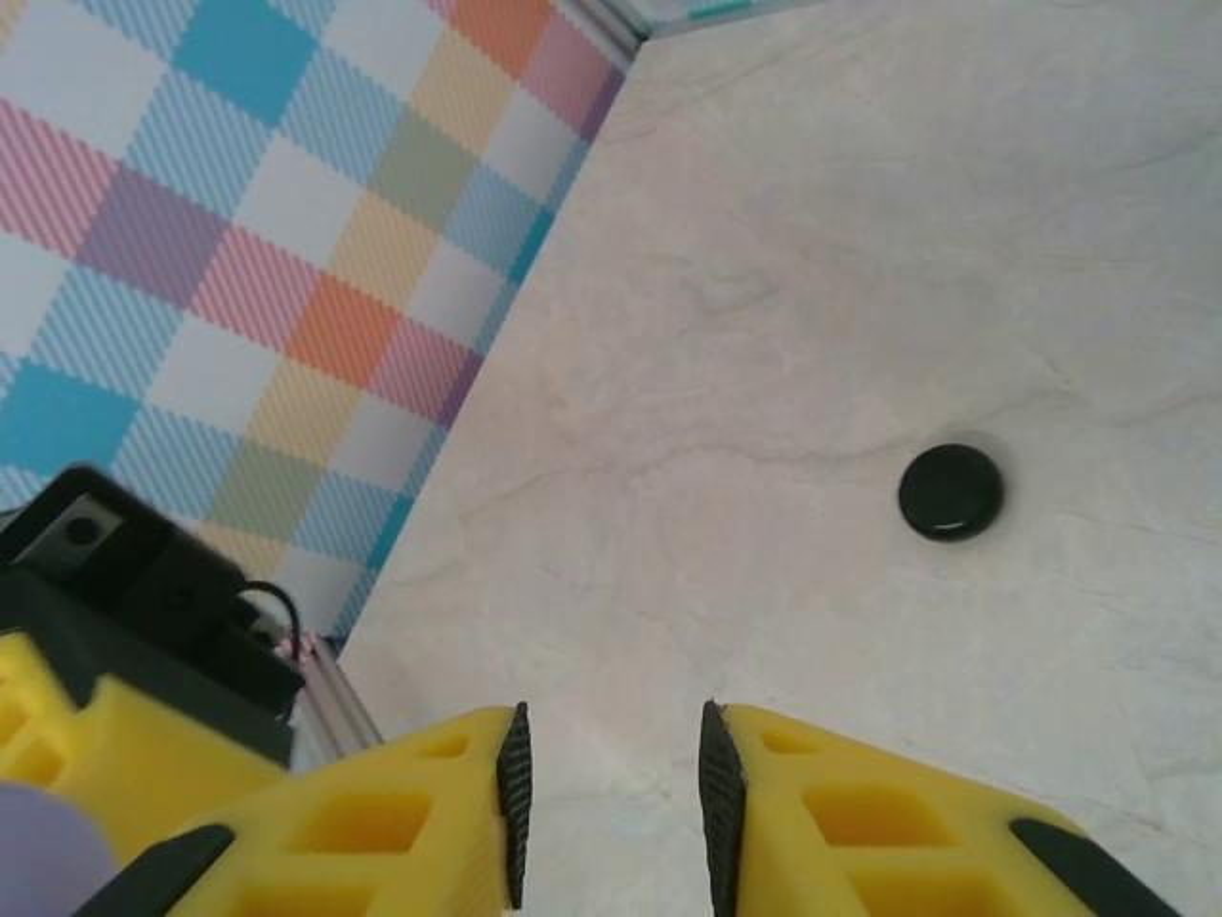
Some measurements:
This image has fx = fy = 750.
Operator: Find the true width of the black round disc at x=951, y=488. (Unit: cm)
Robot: 4.8 centimetres.
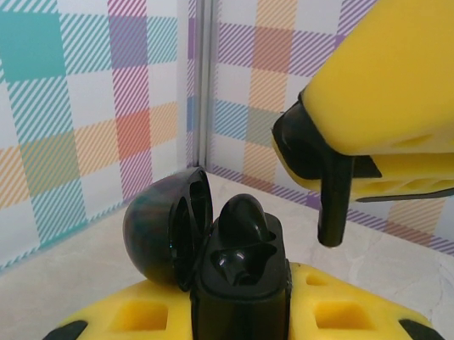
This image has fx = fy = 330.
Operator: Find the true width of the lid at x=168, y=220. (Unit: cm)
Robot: 2.3 centimetres.
